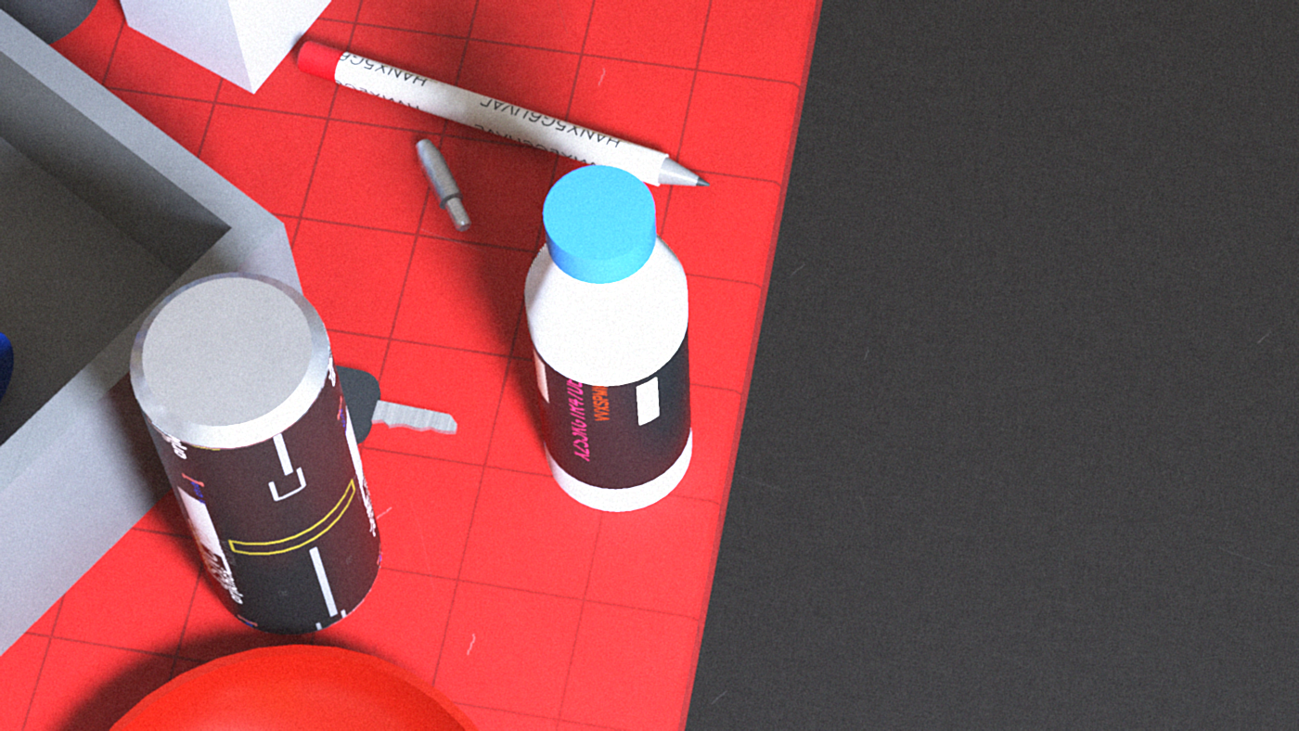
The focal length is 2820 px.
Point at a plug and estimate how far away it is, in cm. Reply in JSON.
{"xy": [443, 184], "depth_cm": 91.7}
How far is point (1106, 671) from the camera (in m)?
1.545
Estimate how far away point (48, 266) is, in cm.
91.3
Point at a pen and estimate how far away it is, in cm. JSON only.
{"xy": [492, 115], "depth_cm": 92.7}
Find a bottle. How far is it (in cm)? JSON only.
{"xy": [610, 342], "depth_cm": 77.9}
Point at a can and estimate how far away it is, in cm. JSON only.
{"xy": [259, 450], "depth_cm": 74.2}
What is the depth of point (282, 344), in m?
0.746
